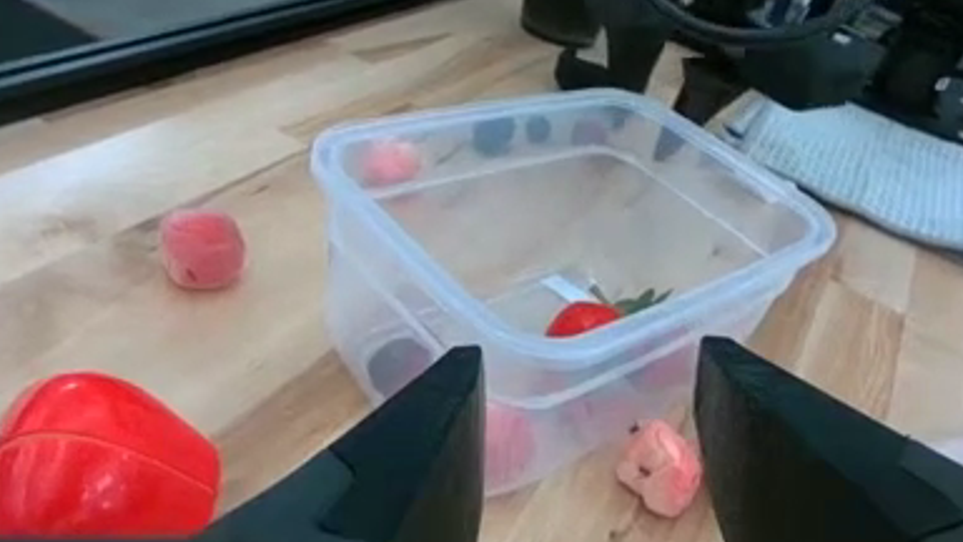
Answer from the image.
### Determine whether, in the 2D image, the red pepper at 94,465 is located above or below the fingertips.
below

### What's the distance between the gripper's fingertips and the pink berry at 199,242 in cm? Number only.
23.2

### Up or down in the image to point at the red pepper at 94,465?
down

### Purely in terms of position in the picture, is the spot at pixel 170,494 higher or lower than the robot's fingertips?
lower

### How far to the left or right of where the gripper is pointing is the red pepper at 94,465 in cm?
left by 10.6

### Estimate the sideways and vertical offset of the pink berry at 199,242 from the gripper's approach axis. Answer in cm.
left by 12.8; down by 5.0

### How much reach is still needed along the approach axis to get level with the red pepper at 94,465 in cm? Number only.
5.9

